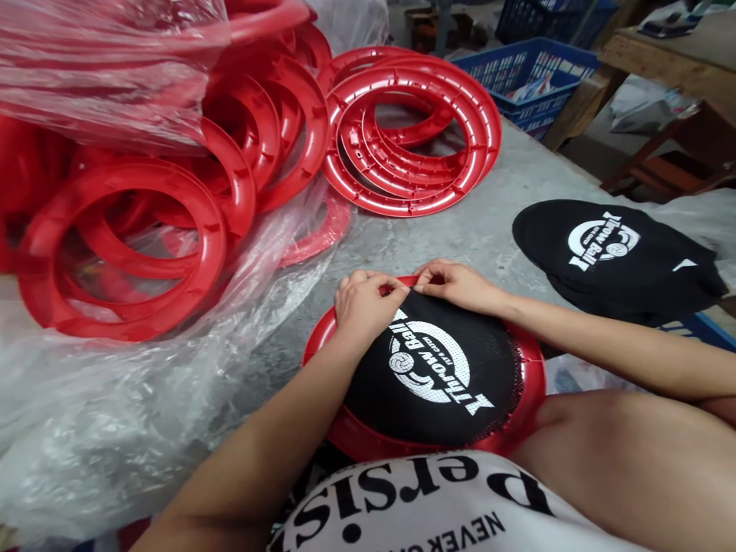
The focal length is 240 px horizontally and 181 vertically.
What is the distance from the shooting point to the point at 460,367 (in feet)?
0.924

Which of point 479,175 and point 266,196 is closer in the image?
point 266,196

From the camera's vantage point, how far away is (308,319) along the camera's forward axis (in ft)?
1.205

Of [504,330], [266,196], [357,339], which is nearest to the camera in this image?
[357,339]

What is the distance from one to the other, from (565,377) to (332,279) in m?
1.034

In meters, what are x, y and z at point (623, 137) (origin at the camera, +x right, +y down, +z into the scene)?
(1.697, -1.216, 1.404)

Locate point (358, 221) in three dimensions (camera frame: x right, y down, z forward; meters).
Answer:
(-0.016, -0.134, 0.452)

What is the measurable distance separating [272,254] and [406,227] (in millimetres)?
228

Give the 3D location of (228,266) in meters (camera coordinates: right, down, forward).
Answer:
(-0.199, -0.018, 0.378)

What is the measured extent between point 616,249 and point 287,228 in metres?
0.510

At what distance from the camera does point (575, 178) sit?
0.445 metres

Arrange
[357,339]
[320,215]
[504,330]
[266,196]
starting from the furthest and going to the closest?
[320,215] > [266,196] > [504,330] > [357,339]

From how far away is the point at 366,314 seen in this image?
0.271m

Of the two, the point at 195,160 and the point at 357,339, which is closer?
the point at 357,339

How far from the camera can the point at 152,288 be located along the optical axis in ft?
1.324

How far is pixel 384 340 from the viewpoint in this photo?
1.032ft

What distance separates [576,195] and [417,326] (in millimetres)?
461

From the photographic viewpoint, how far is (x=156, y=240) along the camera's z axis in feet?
1.407

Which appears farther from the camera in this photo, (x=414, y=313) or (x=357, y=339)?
(x=414, y=313)

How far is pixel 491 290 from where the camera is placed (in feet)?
0.870

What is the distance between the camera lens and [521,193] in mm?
439

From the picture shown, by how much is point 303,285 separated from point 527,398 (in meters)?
0.350

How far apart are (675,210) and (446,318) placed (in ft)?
3.499
